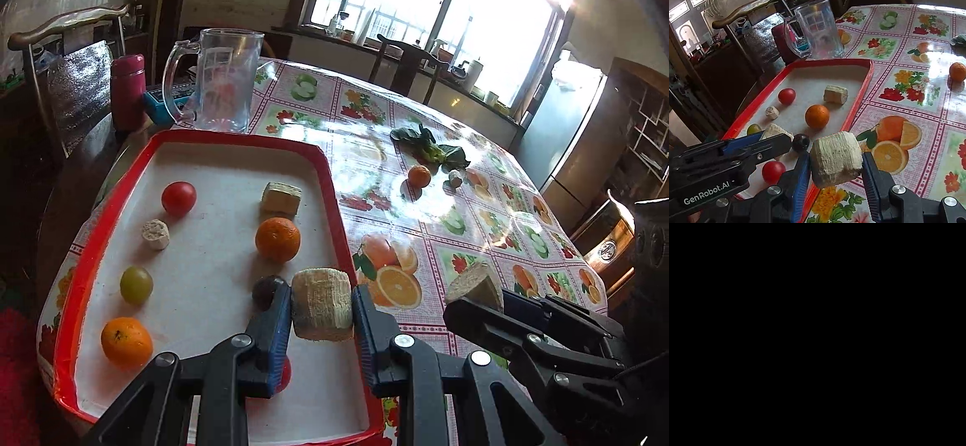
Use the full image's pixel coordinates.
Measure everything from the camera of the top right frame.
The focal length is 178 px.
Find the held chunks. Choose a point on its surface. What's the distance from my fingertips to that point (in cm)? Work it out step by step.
Where the fingertips would meet: pixel (836, 159), depth: about 12.9 cm
Held chunks: pixel (836, 160), depth: about 10.1 cm
Forward = object depth - fingertip depth = 10.1 - 12.9 = -2.8 cm
Right of the fingertips: about 0.0 cm
Down from the fingertips: about -0.7 cm
Distance = sqrt(forward^2 + right^2 + down^2) = sqrt((-2.8)^2 + 0.0^2 + (-0.7)^2) = 2.9 cm
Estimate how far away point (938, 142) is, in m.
0.192
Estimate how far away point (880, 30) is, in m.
0.438
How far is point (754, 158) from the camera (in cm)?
12.6
